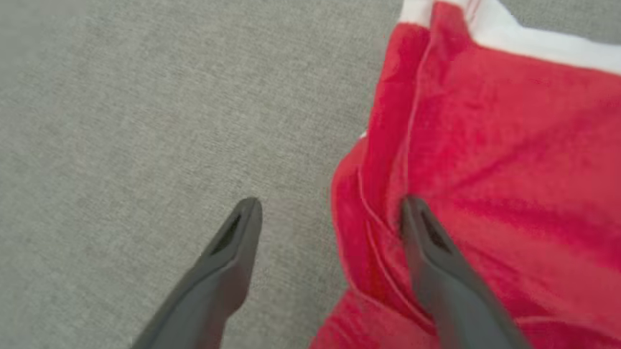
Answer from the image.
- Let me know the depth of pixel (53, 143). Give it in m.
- Roughly 0.192 meters from the viewpoint.
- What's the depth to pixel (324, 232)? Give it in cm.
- Looks like 14.8 centimeters.
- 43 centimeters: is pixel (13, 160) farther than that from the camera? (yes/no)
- no
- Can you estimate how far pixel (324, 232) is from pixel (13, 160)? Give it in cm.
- 17.8 centimeters
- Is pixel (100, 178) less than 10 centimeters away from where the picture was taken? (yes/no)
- no
